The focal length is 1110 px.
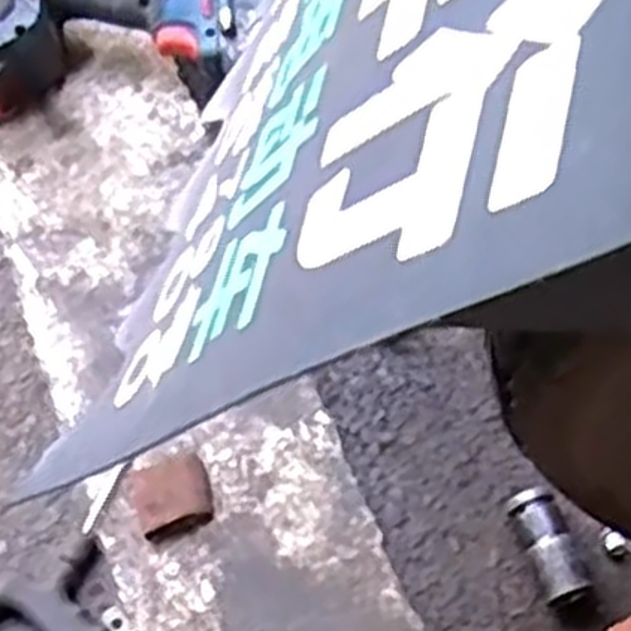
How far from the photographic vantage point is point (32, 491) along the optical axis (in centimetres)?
64.4

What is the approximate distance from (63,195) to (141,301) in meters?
0.101

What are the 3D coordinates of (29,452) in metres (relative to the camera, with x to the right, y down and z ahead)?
(-0.172, 0.082, 0.657)

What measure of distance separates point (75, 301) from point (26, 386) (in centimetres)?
6.3

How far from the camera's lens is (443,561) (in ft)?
2.021

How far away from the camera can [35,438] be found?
66.0 centimetres

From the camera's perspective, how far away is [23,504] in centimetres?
64.0

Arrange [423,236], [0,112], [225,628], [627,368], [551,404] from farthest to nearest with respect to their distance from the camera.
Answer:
[0,112]
[423,236]
[225,628]
[551,404]
[627,368]

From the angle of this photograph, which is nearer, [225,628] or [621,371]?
[621,371]

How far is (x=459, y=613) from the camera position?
0.602 meters

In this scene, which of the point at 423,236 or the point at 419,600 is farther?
the point at 423,236

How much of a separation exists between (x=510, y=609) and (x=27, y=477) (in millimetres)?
290

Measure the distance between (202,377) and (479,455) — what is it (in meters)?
0.171

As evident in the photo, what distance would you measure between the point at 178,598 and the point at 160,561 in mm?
24

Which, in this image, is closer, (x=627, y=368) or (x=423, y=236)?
(x=627, y=368)

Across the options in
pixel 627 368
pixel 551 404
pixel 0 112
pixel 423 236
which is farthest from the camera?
pixel 0 112

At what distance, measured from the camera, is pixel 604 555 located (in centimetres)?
60.5

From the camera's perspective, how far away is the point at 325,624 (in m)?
0.599

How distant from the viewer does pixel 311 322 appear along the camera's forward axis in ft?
2.185

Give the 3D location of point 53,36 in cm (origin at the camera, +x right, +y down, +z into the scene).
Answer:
(-17.3, -18.3, 74.5)

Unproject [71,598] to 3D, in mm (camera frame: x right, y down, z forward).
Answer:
(-136, 157, 603)

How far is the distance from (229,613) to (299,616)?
0.039 m

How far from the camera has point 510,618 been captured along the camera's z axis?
601 millimetres
